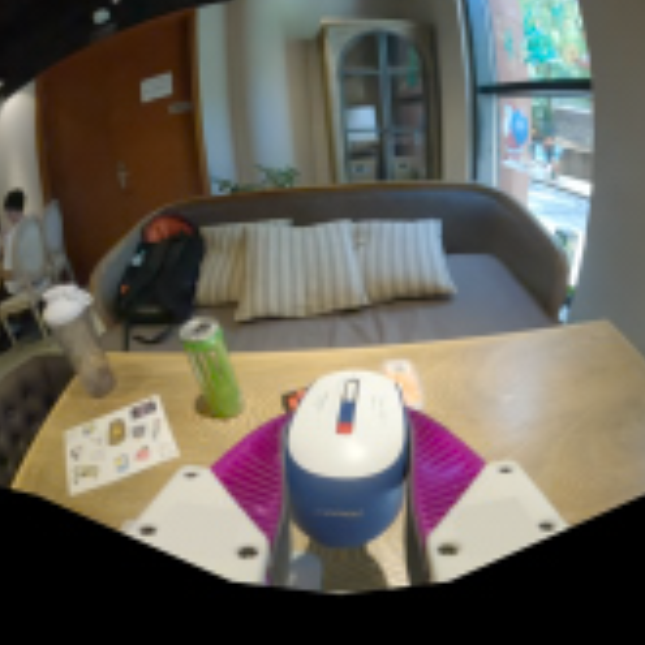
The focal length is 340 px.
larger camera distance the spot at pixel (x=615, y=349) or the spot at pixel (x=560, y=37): The spot at pixel (x=560, y=37).
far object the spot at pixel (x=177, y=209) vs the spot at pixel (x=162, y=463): The spot at pixel (x=177, y=209).
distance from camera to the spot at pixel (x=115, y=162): 252.2 centimeters.
